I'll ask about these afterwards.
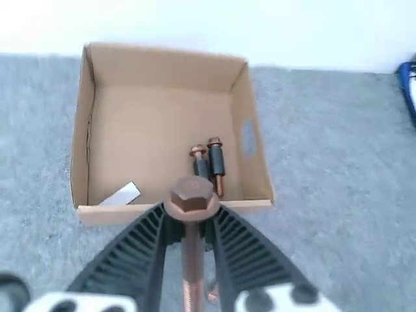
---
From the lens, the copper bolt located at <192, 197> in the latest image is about 10 cm away.
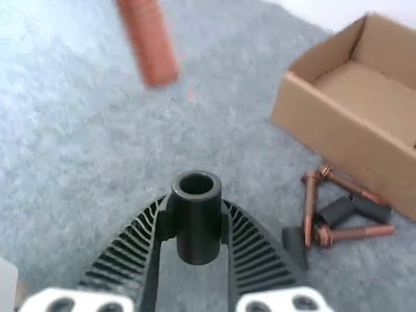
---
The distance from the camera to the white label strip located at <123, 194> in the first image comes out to 33 cm.
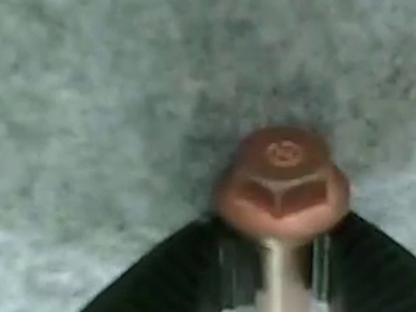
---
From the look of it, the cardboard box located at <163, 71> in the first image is 37 cm from the camera.
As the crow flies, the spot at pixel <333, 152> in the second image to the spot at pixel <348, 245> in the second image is 9 cm.
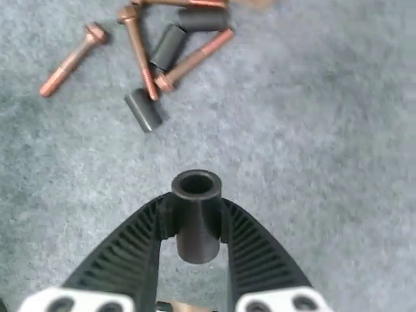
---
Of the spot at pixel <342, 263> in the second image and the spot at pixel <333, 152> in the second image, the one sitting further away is the spot at pixel <333, 152> in the second image.
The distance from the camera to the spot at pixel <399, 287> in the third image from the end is 24 cm.
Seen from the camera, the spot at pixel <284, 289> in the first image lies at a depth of 8 cm.
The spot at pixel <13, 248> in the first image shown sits 29 cm from the camera.
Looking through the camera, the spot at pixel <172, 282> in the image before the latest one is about 11 cm away.
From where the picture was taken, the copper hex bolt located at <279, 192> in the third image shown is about 11 cm away.
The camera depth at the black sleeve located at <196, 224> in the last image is 12 cm.
